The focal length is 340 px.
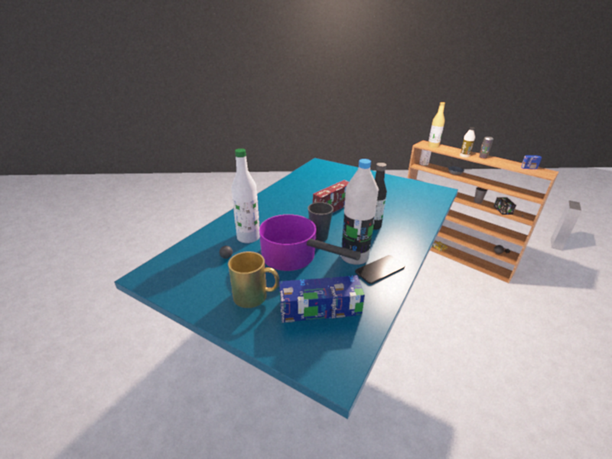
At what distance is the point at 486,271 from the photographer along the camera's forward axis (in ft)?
8.16

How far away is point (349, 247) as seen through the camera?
3.305 ft

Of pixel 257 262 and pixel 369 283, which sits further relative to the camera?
pixel 369 283

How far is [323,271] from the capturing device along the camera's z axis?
1.00 m

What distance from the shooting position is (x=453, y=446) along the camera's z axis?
1484 mm

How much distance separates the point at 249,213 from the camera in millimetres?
1065

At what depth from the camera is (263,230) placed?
1.06m

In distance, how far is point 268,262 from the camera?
1.01 m

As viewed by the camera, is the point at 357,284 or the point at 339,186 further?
the point at 339,186

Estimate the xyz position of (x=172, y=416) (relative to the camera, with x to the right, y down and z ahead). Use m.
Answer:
(-0.620, 0.869, 1.582)

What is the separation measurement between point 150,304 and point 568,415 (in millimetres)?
1921

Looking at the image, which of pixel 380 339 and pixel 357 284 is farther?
pixel 357 284

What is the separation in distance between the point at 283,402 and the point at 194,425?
41.3 centimetres

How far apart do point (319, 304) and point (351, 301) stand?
0.259ft

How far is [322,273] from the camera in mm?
992

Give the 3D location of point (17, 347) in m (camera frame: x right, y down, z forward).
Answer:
(-1.609, 0.658, 1.897)

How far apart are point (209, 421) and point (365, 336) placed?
3.774 ft
